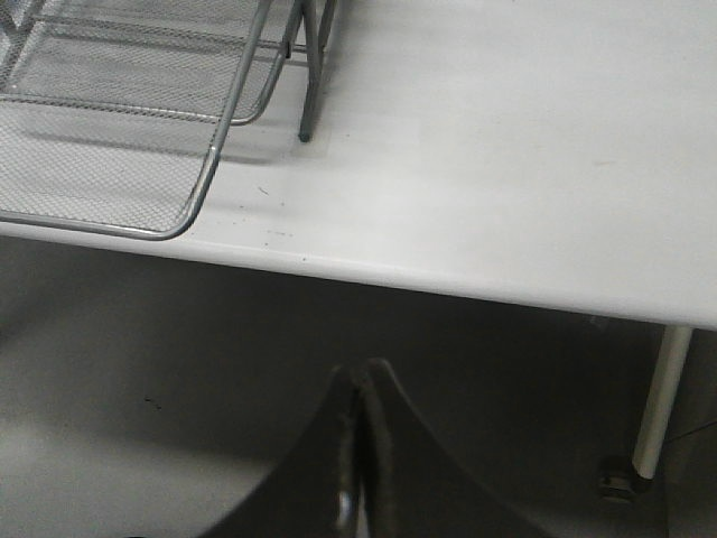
- What's the depth of pixel (x=657, y=393) in this frame?
- 0.806 metres
- Give me the depth of pixel (x=701, y=501).
- 0.818 metres
- Pixel (x=296, y=447) nearer to the lens than pixel (x=478, y=214)?
- yes
- Along the viewing direction, how far away is pixel (x=76, y=224)?
- 0.396 metres
